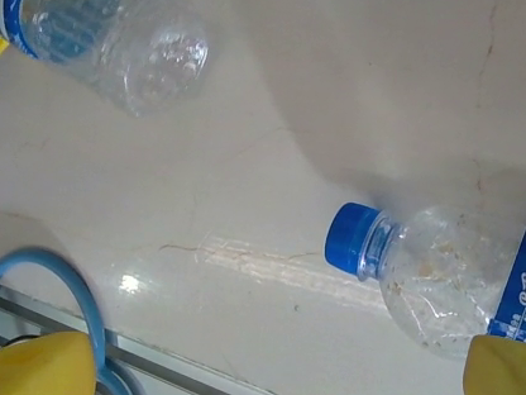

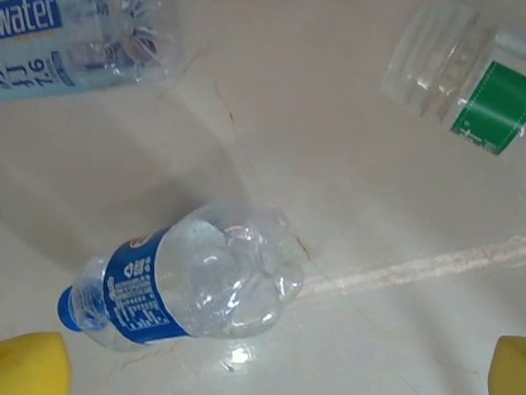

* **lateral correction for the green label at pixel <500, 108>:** Right: 70 millimetres.
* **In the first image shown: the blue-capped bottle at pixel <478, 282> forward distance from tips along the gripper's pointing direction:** 69 millimetres.
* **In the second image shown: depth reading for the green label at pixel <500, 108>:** 158 millimetres.
